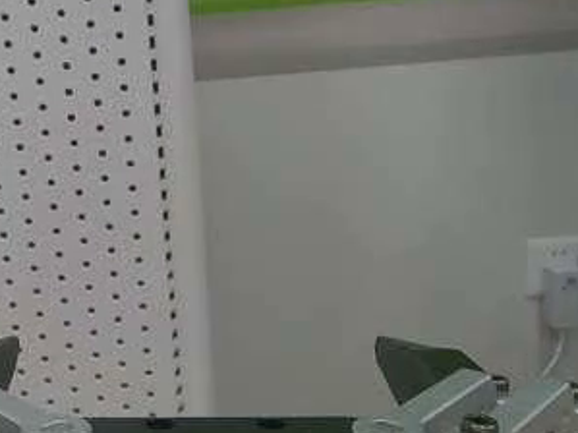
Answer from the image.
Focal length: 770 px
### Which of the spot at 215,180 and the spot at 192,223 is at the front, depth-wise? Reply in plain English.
The spot at 192,223, by the look of it.

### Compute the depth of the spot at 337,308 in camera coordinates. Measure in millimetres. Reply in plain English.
The spot at 337,308 sits about 1108 millimetres away.

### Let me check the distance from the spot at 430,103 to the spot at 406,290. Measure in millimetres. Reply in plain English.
It comes to 265 millimetres.

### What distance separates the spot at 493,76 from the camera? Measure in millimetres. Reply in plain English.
The camera is 1052 millimetres from the spot at 493,76.

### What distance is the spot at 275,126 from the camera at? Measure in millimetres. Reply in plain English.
I'd estimate 1018 millimetres.

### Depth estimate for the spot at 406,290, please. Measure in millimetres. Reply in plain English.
I'd say 1118 millimetres.

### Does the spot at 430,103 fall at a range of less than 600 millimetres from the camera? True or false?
False.

